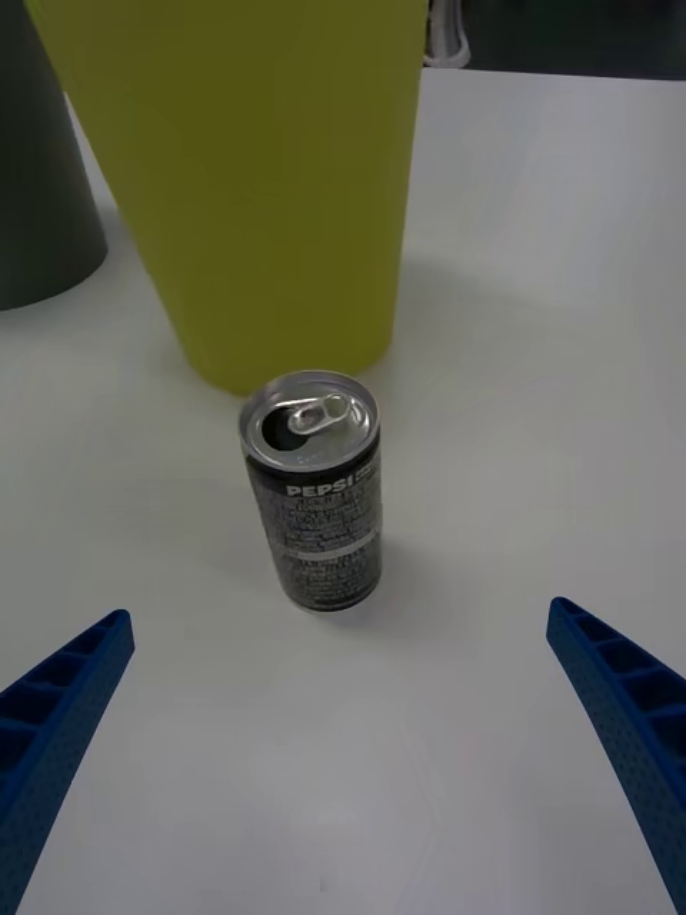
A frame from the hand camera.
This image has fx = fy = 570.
**how wide the can is, in millimeters?**
That'd be about 49 mm.

**how far the green bin at [257, 186] from the can at [317, 501]
Report lengths in millimeters.**
Looks like 158 mm.

**Depth reading at the green bin, in millimeters?**
Roughly 261 mm.

